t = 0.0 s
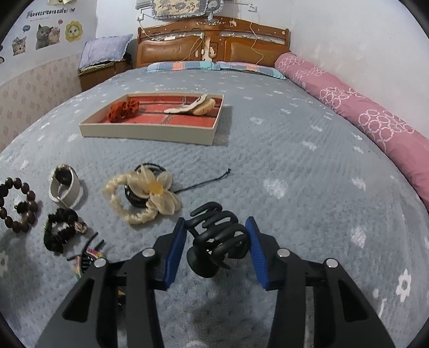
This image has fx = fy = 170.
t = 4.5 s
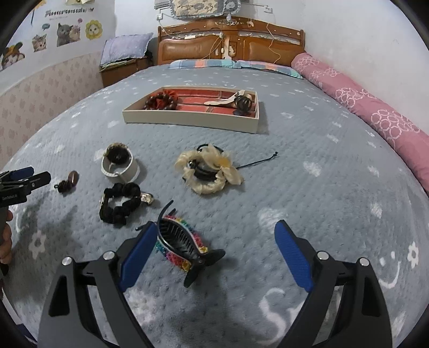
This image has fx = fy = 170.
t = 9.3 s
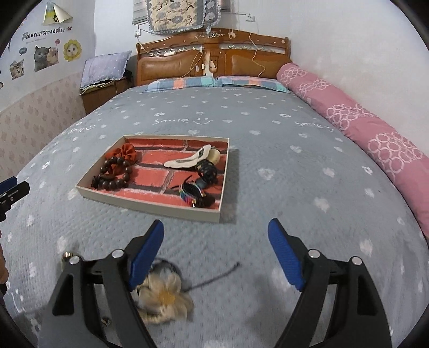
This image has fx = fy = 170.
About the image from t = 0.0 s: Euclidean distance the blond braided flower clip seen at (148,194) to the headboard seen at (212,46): 74.6 in.
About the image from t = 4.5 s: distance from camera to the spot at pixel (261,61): 57.4 in.
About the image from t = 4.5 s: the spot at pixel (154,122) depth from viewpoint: 13.8 in.
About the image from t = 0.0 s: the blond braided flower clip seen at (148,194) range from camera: 6.9 in.
